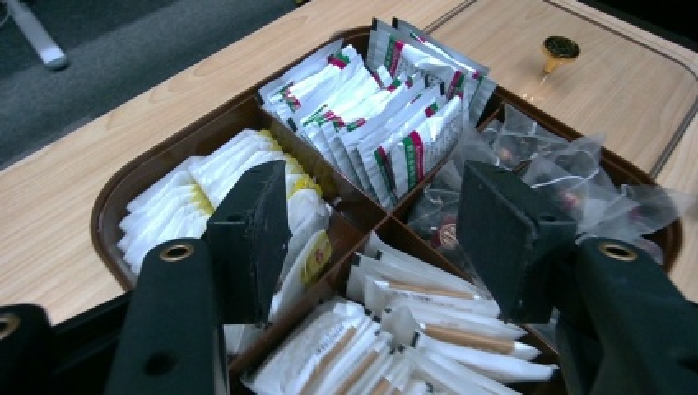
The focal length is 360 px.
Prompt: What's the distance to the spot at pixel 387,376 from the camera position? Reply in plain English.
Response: It's 163 mm away.

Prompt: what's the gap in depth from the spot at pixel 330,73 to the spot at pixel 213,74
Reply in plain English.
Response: Around 85 mm deeper.

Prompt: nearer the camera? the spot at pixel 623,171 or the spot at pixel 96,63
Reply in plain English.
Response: The closer one is the spot at pixel 623,171.

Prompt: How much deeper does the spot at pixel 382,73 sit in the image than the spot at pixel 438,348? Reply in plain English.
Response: That's about 90 mm.

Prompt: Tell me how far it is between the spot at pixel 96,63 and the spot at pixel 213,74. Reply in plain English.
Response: ~1236 mm

